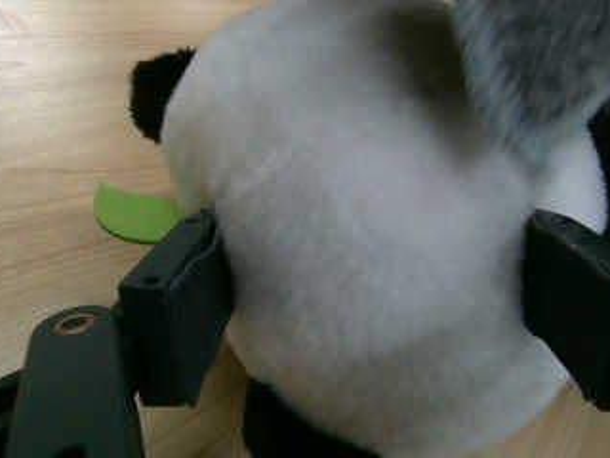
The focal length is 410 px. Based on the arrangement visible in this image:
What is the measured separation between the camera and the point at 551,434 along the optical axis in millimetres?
169

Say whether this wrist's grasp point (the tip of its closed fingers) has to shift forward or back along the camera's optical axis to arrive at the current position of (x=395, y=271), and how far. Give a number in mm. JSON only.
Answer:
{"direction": "back", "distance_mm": 32}

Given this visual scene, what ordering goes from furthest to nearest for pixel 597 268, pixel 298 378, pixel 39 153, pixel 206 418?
1. pixel 39 153
2. pixel 206 418
3. pixel 298 378
4. pixel 597 268

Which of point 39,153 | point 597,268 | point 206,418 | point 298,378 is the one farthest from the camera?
point 39,153

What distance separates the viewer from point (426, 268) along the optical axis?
3.32 inches

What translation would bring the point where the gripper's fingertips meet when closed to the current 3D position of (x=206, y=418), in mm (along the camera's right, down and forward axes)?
(-47, 51, 15)

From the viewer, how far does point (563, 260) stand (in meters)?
0.073

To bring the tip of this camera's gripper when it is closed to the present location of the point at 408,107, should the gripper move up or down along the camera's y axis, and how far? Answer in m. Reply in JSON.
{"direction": "up", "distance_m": 0.037}

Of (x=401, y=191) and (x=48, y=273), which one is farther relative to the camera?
(x=48, y=273)

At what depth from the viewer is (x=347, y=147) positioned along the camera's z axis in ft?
0.285

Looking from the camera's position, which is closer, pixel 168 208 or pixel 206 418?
pixel 206 418

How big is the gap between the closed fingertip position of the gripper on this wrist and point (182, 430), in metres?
0.075

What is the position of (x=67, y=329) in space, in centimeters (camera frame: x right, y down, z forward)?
(-3.7, 1.6, 6.7)

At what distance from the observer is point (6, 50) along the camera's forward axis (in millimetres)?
185

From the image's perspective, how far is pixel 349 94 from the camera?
0.102 metres

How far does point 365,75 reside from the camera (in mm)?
104

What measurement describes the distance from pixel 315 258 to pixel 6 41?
0.630ft

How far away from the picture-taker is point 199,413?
127 millimetres

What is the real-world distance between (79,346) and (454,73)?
100mm

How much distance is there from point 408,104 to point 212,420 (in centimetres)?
10.7

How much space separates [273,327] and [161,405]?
26 mm

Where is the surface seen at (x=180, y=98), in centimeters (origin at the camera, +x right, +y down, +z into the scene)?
(-3.0, -3.2, 10.3)

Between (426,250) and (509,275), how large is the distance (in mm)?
18

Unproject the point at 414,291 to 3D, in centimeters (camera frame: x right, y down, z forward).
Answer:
(2.1, 1.2, 7.9)

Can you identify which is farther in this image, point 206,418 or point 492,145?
point 206,418

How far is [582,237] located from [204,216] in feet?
0.256

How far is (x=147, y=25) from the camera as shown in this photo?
23.4 centimetres
